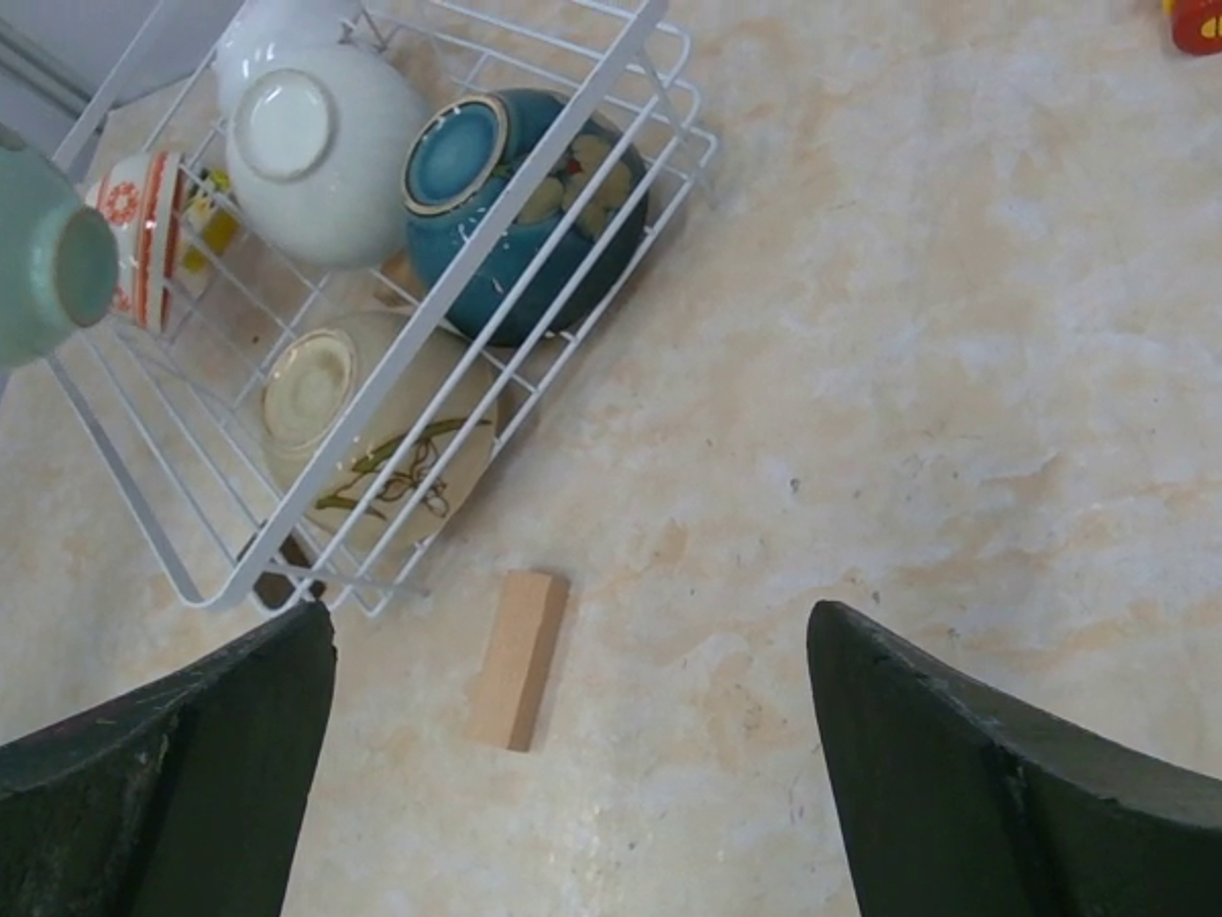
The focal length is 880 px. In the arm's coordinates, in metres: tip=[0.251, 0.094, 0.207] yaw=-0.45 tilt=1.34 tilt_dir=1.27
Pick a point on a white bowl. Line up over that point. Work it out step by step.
White bowl: at (330, 113)
Spot straight below the gripper: (873, 763)
Gap right in the image ≈ -0.194 m
Gap up in the image ≈ 0.307 m
Image right, in the arm's axes = (cos(yaw), sin(yaw)) = (cos(-0.45), sin(-0.45)) = (0.900, -0.435)
Image up, in the arm's axes = (-sin(yaw), cos(yaw)) = (0.435, 0.900)
Move = gap right * image right + gap up * image up = -0.194 * (0.900, -0.435) + 0.307 * (0.435, 0.900) = (-0.041, 0.361) m
Goal = tip + move = (0.251, 0.094) + (-0.041, 0.361) = (0.210, 0.455) m
Distance to move = sqrt((-0.041)^2 + 0.361^2) = 0.363 m
Lined up to begin with (within 0.02 m)? 0.363 >= 0.02, so no
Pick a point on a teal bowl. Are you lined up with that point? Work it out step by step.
Teal bowl: at (475, 143)
Spot straight below the gripper: (873, 763)
Gap right in the image ≈ -0.110 m
Gap up in the image ≈ 0.253 m
Image right, in the arm's axes = (cos(yaw), sin(yaw)) = (cos(-0.45), sin(-0.45)) = (0.900, -0.435)
Image up, in the arm's axes = (-sin(yaw), cos(yaw)) = (0.435, 0.900)
Move = gap right * image right + gap up * image up = -0.110 * (0.900, -0.435) + 0.253 * (0.435, 0.900) = (0.011, 0.276) m
Goal = tip + move = (0.251, 0.094) + (0.011, 0.276) = (0.262, 0.370) m
Distance to move = sqrt(0.011^2 + 0.276^2) = 0.276 m
Lined up (within 0.02 m)? 0.276 >= 0.02, so no
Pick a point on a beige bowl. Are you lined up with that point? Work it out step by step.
Beige bowl: at (324, 365)
Spot straight below the gripper: (873, 763)
Gap right in the image ≈ -0.194 m
Gap up in the image ≈ 0.172 m
Image right, in the arm's axes = (cos(yaw), sin(yaw)) = (cos(-0.45), sin(-0.45)) = (0.900, -0.435)
Image up, in the arm's axes = (-sin(yaw), cos(yaw)) = (0.435, 0.900)
Move = gap right * image right + gap up * image up = -0.194 * (0.900, -0.435) + 0.172 * (0.435, 0.900) = (-0.100, 0.239) m
Goal = tip + move = (0.251, 0.094) + (-0.100, 0.239) = (0.151, 0.333) m
Distance to move = sqrt((-0.100)^2 + 0.239^2) = 0.259 m
Lined up (within 0.02 m)? 0.259 >= 0.02, so no
